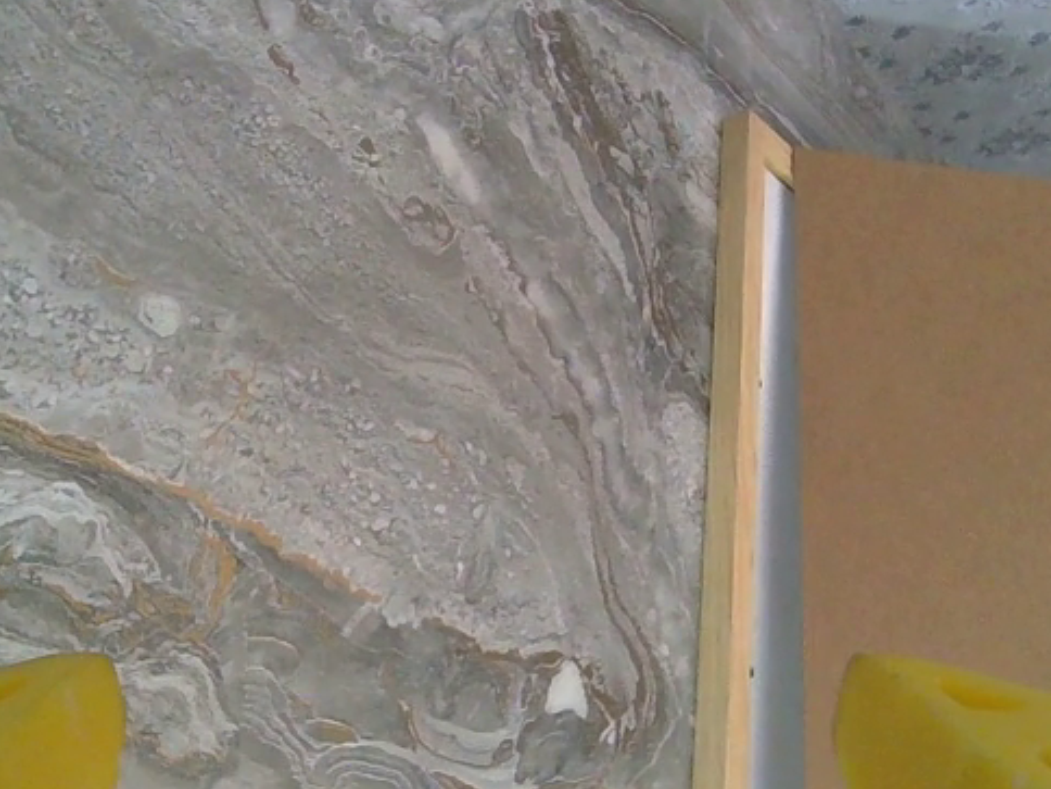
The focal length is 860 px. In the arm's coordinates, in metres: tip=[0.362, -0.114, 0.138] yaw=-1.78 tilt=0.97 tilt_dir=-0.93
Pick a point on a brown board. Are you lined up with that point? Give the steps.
Brown board: pixel (973, 305)
Going straight down, the gripper lands at: (77, 640)
Offset right in the picture ≈ 0.369 m
Offset up in the picture ≈ 0.138 m
Picture right, in the arm's axes = (cos(yaw), sin(yaw)) = (cos(-1.78), sin(-1.78)) = (-0.208, -0.978)
Picture up, in the arm's axes = (-sin(yaw), cos(yaw)) = (0.978, -0.208)
Move = offset right × picture right + offset up × picture up = 0.369 × (-0.208, -0.978) + 0.138 × (0.978, -0.208) = (0.058, -0.390) m
New position = tip + move = (0.362, -0.114) + (0.058, -0.390) = (0.420, -0.504) m
Distance to move = √(0.058² + (-0.390)²) = 0.394 m
Lined up (within 0.02 m)? 0.394 ≥ 0.02, so no
